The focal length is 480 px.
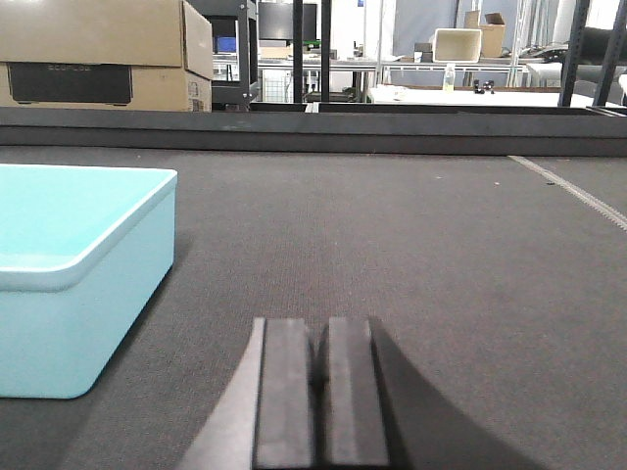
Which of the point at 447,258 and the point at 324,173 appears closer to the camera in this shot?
the point at 447,258

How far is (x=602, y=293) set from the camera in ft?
1.514

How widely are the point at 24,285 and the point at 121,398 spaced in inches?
3.82

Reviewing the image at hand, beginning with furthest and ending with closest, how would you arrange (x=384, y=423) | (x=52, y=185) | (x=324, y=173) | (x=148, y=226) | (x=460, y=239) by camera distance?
(x=324, y=173), (x=460, y=239), (x=52, y=185), (x=148, y=226), (x=384, y=423)

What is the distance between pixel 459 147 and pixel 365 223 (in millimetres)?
456

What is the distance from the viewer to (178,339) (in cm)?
38.3

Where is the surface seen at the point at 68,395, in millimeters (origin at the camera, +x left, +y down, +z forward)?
(158, 114, 318)

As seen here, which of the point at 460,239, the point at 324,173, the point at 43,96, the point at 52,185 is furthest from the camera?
the point at 43,96

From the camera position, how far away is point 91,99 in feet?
3.268

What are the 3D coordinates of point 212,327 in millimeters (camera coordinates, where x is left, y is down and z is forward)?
(82, 88, 399)

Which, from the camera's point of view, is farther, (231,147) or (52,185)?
(231,147)

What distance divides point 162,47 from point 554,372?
89.7cm

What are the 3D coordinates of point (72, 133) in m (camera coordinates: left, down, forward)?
(0.492, -0.178, 1.001)

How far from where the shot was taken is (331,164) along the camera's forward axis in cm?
90.7

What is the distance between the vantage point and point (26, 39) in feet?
3.147

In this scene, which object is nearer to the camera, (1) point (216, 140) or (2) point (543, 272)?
(2) point (543, 272)

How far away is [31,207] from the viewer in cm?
50.7

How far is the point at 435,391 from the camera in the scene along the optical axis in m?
0.087

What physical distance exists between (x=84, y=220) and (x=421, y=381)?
493 mm

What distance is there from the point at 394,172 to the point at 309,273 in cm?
41.5

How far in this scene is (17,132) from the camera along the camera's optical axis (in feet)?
3.285

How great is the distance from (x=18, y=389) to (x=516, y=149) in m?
0.935

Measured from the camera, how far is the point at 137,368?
349 millimetres
